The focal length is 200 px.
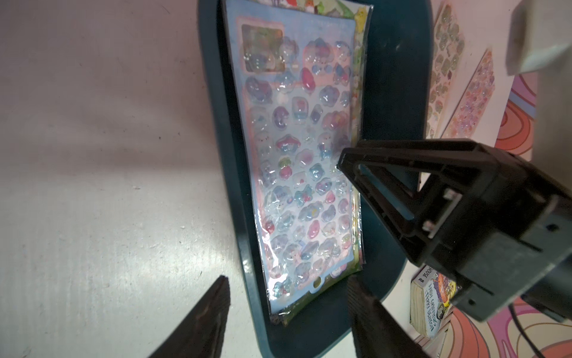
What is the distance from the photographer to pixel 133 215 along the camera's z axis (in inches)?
4.90

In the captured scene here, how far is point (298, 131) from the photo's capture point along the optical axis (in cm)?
14.0

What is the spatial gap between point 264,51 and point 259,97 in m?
0.024

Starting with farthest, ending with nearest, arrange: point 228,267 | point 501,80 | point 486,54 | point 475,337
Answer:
point 475,337 → point 501,80 → point 486,54 → point 228,267

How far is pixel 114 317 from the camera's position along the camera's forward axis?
131mm

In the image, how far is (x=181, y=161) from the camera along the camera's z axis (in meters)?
0.132

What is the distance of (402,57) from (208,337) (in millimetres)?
207

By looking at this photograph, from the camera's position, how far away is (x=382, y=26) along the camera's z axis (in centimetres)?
15.7

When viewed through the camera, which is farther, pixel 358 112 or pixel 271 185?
pixel 358 112

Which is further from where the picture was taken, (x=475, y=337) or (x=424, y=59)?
(x=475, y=337)

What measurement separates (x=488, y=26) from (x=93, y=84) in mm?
529

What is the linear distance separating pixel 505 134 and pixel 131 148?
0.771 meters

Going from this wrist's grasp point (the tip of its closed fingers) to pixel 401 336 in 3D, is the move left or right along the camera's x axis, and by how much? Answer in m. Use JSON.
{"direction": "right", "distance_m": 0.035}

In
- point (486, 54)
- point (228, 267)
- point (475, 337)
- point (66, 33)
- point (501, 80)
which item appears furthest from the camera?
point (475, 337)

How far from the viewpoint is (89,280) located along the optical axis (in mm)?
120

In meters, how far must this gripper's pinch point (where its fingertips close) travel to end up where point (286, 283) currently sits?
0.074

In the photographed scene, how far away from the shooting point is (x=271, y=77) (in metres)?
0.122

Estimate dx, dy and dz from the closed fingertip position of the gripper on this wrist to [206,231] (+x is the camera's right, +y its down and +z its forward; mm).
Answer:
(-61, -11, 56)

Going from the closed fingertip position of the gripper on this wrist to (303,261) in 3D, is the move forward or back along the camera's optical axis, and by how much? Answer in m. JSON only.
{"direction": "forward", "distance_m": 0.072}

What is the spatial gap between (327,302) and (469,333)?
69.8 cm

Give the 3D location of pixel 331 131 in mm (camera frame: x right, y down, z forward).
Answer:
(35, -33, 157)

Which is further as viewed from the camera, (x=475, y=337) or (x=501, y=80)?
(x=475, y=337)

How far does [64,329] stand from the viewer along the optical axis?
11.8 centimetres

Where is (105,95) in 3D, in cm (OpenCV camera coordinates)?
(-9.6, -4.0, 10.6)

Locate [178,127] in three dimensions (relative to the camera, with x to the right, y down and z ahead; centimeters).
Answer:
(-6.9, -2.9, 12.7)

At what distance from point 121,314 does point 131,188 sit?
8.2 centimetres

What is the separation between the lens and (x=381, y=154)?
0.453 ft
